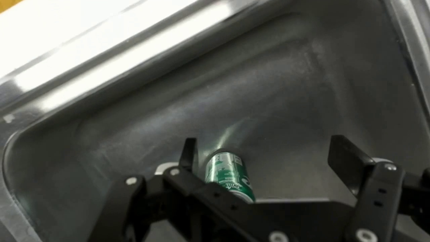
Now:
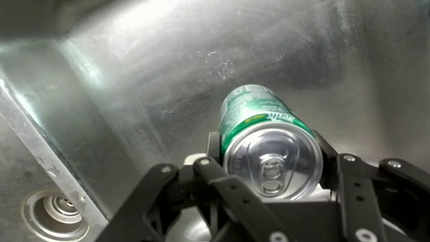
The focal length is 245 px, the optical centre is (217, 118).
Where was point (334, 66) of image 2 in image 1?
hidden
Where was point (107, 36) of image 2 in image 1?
[124, 143]
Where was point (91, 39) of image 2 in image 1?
[109, 147]
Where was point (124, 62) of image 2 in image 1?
[140, 165]
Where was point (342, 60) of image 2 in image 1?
hidden
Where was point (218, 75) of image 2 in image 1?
hidden
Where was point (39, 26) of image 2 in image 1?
[63, 147]
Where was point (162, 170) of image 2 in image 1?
on the gripper
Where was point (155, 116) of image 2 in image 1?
hidden
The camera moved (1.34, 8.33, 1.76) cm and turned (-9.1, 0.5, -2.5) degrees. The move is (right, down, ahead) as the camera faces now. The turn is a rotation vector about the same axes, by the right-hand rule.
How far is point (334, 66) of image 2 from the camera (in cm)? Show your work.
Same point in image 1: hidden, so can't triangulate
Depth by eye: about 33.4 cm
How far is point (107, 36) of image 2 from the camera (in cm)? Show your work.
Same point in image 1: (124, 143)
Lens distortion: small
Without the rotation = (124, 143) rotated by (9.1, -0.5, 2.5) degrees = (122, 100)
Shift in y = 100 - 36 = 64 px
Pixels from centre = 100 - 118 = -18 px
Depth = (focal length * move down - pixels from centre * move ahead) / shift = (245 * 8.33 - (-18) * 1.76) / 64 = (2040.85 - (-31.68)) / 64 = 2072.53 / 64 = 32.4 cm
